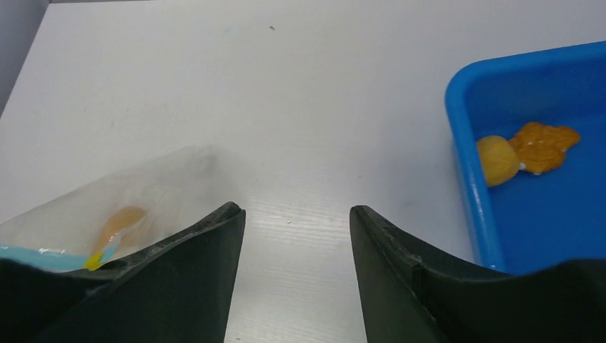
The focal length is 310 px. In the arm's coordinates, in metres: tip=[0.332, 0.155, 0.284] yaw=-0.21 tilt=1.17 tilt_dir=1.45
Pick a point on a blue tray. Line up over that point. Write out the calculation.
Blue tray: pixel (535, 216)
Spot straight below the gripper: (338, 242)
Error right in the image ≈ 0.237 m
Error up in the image ≈ 0.029 m
Image right, in the arm's axes = (cos(yaw), sin(yaw)) = (cos(-0.21), sin(-0.21)) = (0.978, -0.208)
Image up, in the arm's axes = (-sin(yaw), cos(yaw)) = (0.208, 0.978)
Move = error right * image right + error up * image up = 0.237 * (0.978, -0.208) + 0.029 * (0.208, 0.978) = (0.238, -0.021) m
Goal = tip + move = (0.332, 0.155) + (0.238, -0.021) = (0.570, 0.134) m
Length of the move = sqrt(0.238^2 + (-0.021)^2) = 0.239 m
Lined up to begin with (within 0.02 m)? 0.239 >= 0.02, so no
